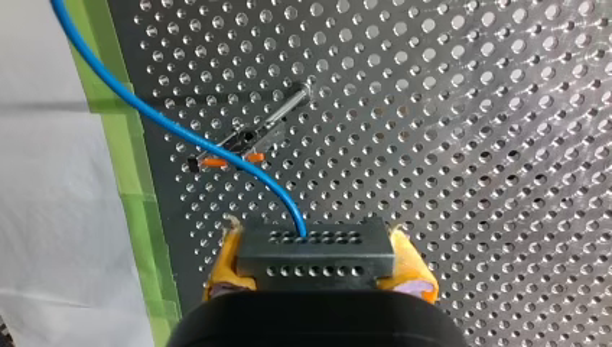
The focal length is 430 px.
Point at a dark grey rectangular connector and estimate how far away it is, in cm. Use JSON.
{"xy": [337, 259], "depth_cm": 10.9}
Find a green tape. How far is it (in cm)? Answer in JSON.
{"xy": [126, 146], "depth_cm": 41.2}
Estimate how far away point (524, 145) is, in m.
0.329
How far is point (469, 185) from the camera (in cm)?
35.0
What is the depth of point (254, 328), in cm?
7.5
